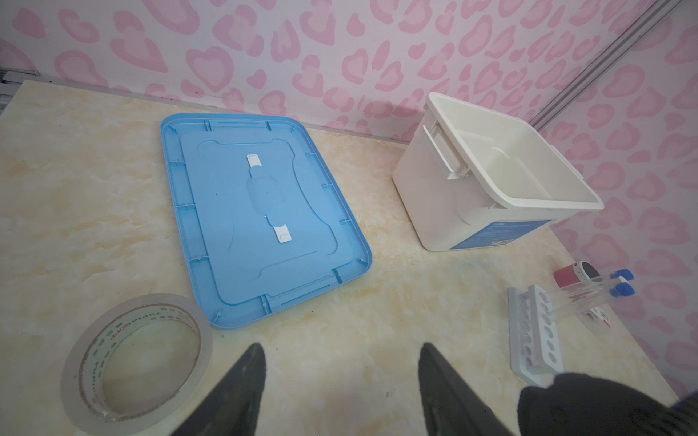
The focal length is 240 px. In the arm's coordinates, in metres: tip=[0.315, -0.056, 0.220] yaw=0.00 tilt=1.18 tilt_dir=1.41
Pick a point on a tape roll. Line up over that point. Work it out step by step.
Tape roll: at (93, 416)
Spot straight below the gripper: (261, 403)
Offset right in the picture ≈ -0.120 m
Offset up in the picture ≈ -0.012 m
Picture right, in the arm's axes = (cos(yaw), sin(yaw)) = (cos(0.00), sin(0.00)) = (1.000, 0.000)
Picture up, in the arm's axes = (-sin(yaw), cos(yaw)) = (0.000, 1.000)
Move = offset right × picture right + offset up × picture up = -0.120 × (1.000, 0.000) + (-0.012) × (0.000, 1.000) = (-0.120, -0.012) m
New position = tip + move = (0.315, -0.056) + (-0.120, -0.012) = (0.195, -0.068) m
Length of the move = √((-0.120)² + (-0.012)²) = 0.121 m
Lined up to begin with (within 0.02 m)? 0.121 ≥ 0.02, so no
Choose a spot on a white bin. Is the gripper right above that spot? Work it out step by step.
White bin: at (483, 180)
Spot straight below the gripper: (261, 403)
Offset right in the picture ≈ 0.223 m
Offset up in the picture ≈ 0.216 m
Picture right, in the arm's axes = (cos(yaw), sin(yaw)) = (cos(0.00), sin(0.00)) = (1.000, 0.000)
Picture up, in the arm's axes = (-sin(yaw), cos(yaw)) = (0.000, 1.000)
Move = offset right × picture right + offset up × picture up = 0.223 × (1.000, 0.000) + 0.216 × (0.000, 1.000) = (0.223, 0.216) m
New position = tip + move = (0.315, -0.056) + (0.223, 0.216) = (0.538, 0.160) m
Length of the move = √(0.223² + 0.216²) = 0.310 m
Lined up (within 0.02 m)? 0.310 ≥ 0.02, so no
